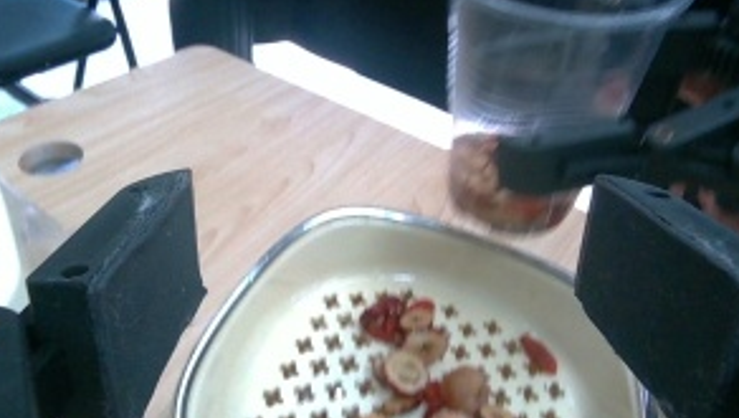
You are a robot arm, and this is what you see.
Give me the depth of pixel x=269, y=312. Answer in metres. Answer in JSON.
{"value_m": 0.212}
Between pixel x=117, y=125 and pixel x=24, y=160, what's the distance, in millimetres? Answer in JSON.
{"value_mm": 84}
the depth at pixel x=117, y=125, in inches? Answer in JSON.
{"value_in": 19.2}
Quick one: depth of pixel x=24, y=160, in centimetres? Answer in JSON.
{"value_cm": 43.6}
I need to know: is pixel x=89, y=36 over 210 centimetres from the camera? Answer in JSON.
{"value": false}
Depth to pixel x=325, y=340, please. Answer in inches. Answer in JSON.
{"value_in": 8.6}
